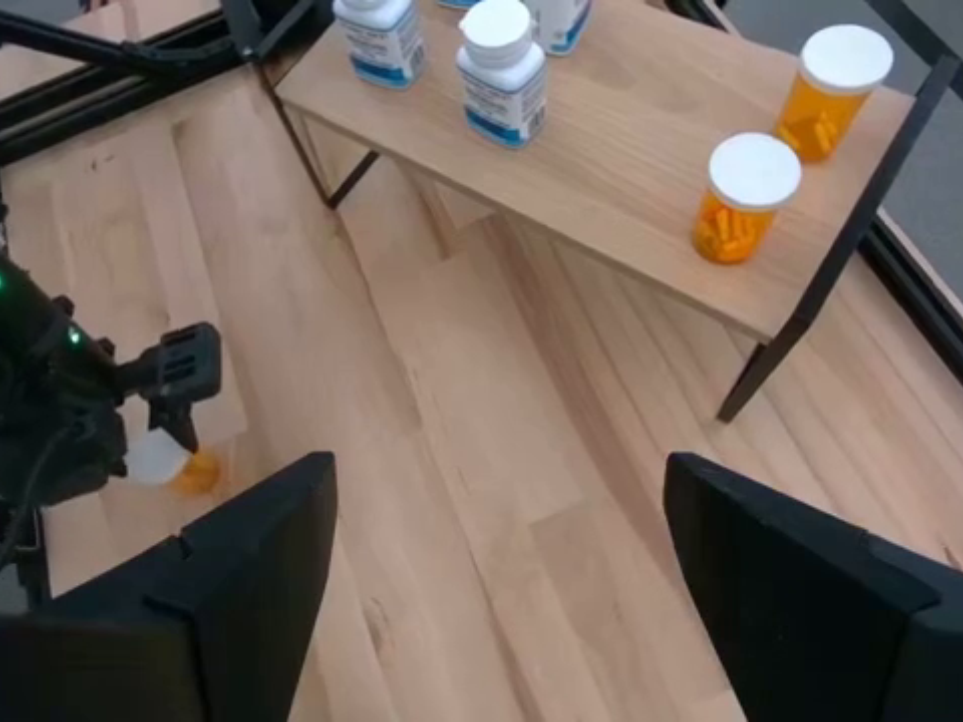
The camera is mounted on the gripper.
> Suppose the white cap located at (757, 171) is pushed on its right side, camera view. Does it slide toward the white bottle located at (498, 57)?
yes
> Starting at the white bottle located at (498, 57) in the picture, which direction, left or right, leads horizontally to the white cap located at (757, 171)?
right
